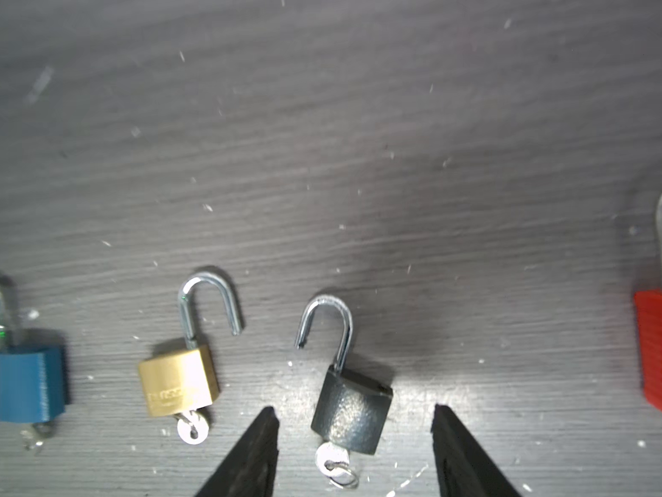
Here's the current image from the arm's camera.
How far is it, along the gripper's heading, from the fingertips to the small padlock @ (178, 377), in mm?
Along the gripper's pointing direction, the small padlock @ (178, 377) lies ahead of the fingertips by 40mm.

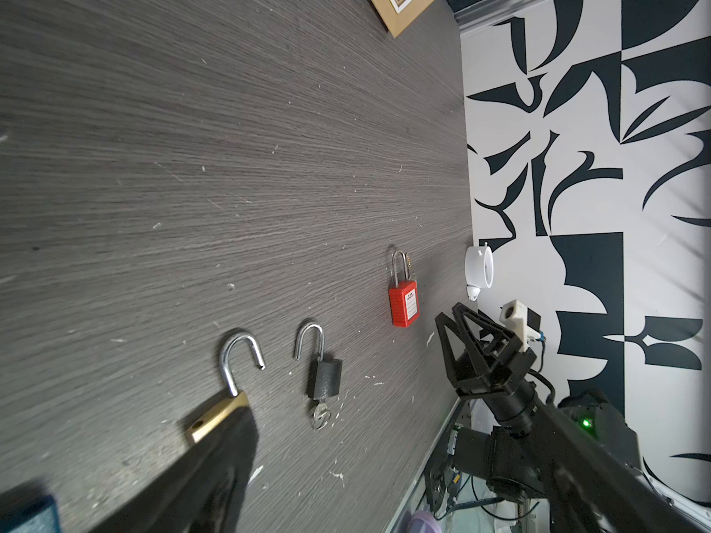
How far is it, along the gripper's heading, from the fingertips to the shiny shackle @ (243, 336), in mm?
Along the gripper's pointing direction, the shiny shackle @ (243, 336) lies ahead of the fingertips by 96mm.

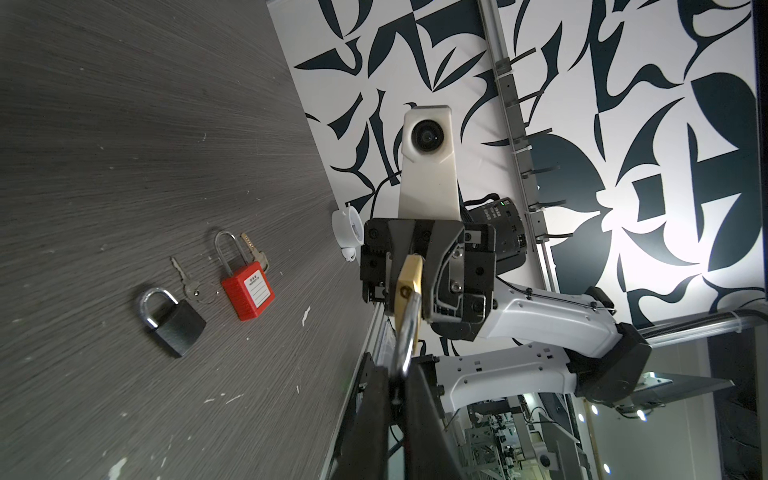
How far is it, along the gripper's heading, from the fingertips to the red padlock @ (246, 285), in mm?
Along the gripper's pointing direction, the red padlock @ (246, 285) lies ahead of the fingertips by 161mm.

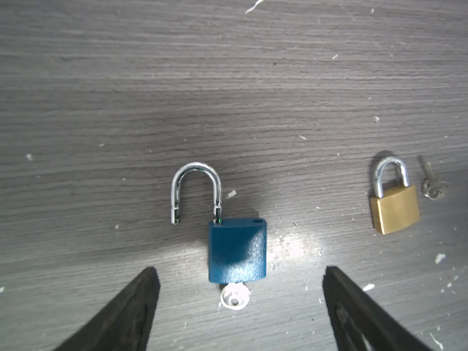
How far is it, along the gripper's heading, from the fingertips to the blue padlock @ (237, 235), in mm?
Along the gripper's pointing direction, the blue padlock @ (237, 235) lies ahead of the fingertips by 29mm.

